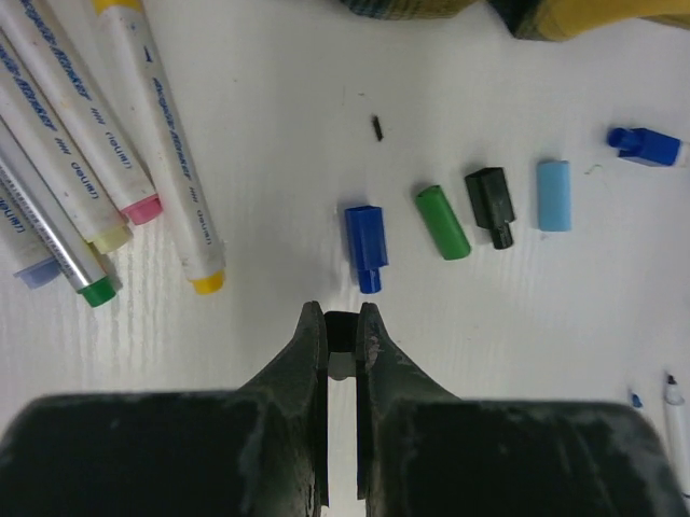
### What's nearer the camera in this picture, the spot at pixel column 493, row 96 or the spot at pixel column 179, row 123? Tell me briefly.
The spot at pixel column 179, row 123 is closer.

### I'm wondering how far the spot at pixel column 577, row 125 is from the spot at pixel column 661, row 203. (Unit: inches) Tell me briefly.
About 3 inches apart.

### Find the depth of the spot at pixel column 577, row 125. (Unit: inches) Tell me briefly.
Its depth is about 7 inches.

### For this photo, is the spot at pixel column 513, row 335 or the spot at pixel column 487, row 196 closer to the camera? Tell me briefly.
It's the spot at pixel column 487, row 196.

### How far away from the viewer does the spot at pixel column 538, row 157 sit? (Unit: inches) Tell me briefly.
About 7 inches from the camera.

